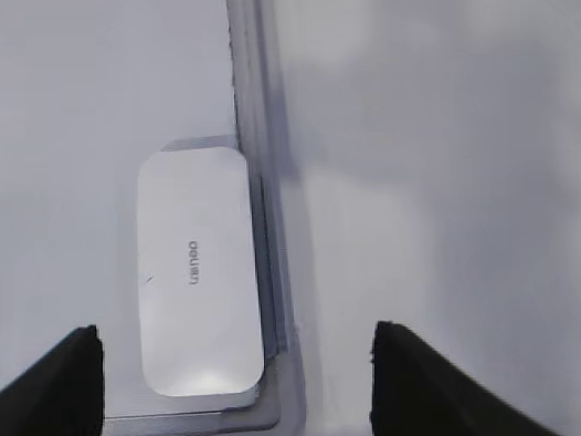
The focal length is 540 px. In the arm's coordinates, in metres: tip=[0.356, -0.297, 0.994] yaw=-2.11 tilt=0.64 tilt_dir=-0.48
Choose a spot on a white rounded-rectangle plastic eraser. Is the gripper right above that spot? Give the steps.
White rounded-rectangle plastic eraser: at (199, 271)
Where the gripper would land: (243, 360)
Offset right in the picture ≈ -0.023 m
Offset up in the picture ≈ 0.044 m
Picture right, in the arm's axes = (cos(yaw), sin(yaw)) = (cos(-2.11), sin(-2.11)) = (-0.513, -0.858)
Picture up, in the arm's axes = (-sin(yaw), cos(yaw)) = (0.858, -0.513)
Move = offset right * picture right + offset up * picture up = -0.023 * (-0.513, -0.858) + 0.044 * (0.858, -0.513) = (0.050, -0.003) m
Target = tip + move = (0.356, -0.297) + (0.050, -0.003) = (0.406, -0.300) m
Length of the move = sqrt(0.050^2 + (-0.003)^2) = 0.050 m
Lined up (within 0.02 m)? 0.050 >= 0.02, so no
